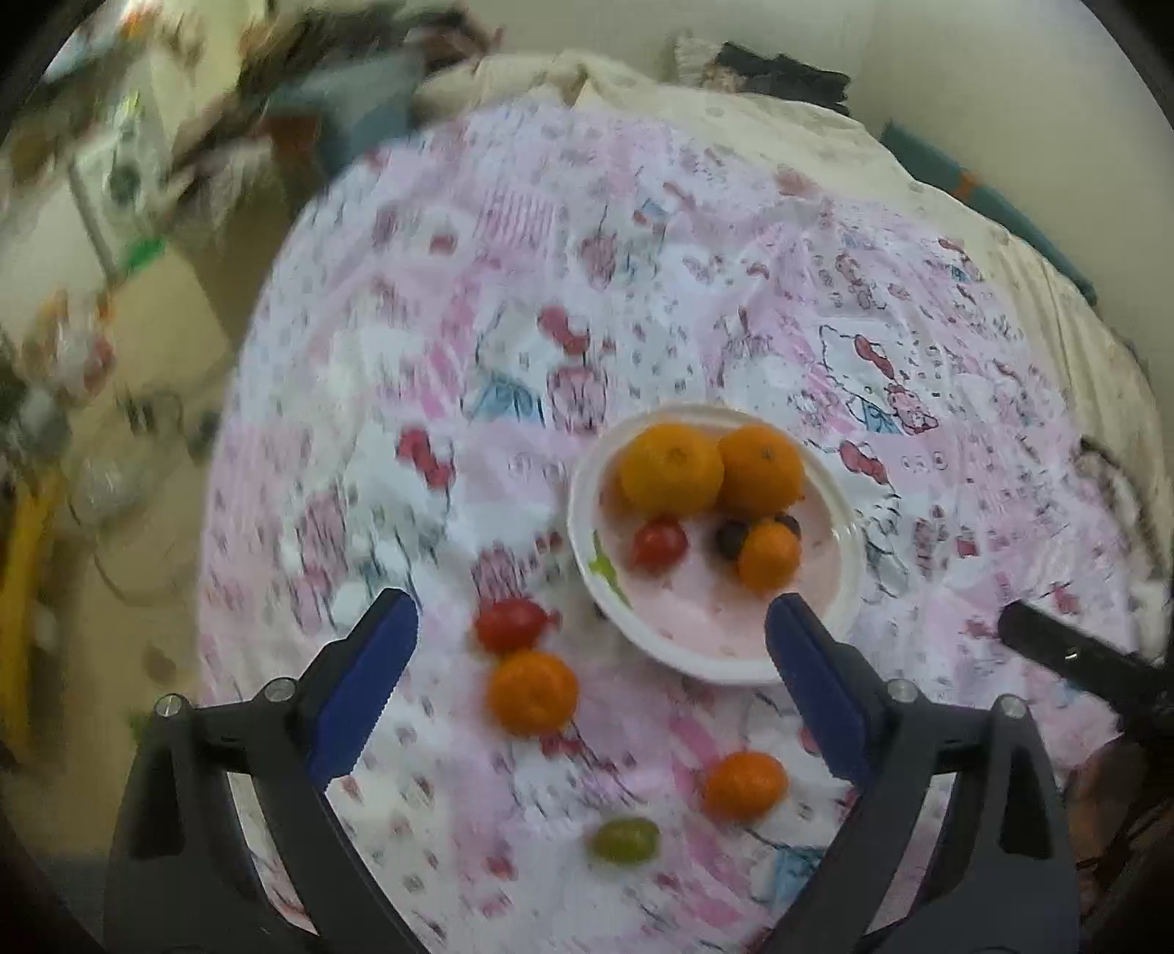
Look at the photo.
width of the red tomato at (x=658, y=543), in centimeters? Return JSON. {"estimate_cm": 3.1}
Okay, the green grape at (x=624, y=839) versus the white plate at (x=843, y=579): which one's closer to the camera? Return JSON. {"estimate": "green grape"}
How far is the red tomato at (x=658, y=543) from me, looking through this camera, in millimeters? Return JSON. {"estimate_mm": 253}
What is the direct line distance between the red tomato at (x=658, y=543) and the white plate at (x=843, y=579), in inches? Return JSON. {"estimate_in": 5.1}
